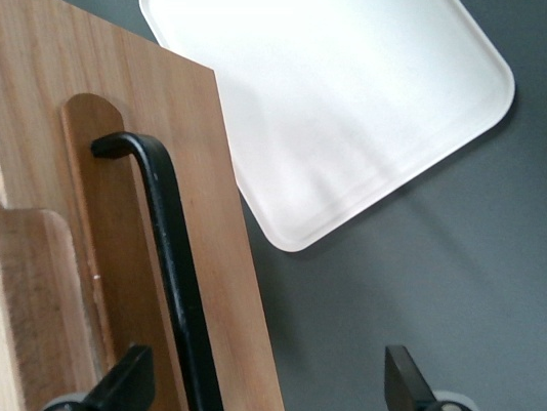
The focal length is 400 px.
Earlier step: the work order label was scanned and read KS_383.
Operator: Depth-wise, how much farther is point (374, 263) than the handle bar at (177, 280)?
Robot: About 0.234 meters
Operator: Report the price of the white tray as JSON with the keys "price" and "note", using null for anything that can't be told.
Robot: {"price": null, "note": "The price can't be told from the photo."}
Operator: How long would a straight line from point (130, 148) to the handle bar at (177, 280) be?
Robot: About 0.053 meters
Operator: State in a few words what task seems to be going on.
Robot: Possibly reaching for a handle
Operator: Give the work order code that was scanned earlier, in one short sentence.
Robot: The scanned work order code was KS_383.
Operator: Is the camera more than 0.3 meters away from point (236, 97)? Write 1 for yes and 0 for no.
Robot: 1
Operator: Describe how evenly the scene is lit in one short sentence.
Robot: The lighting is uneven, with a bright sheen on the white surface and darker shadows elsewhere.
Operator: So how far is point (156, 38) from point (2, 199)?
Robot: About 0.412 meters
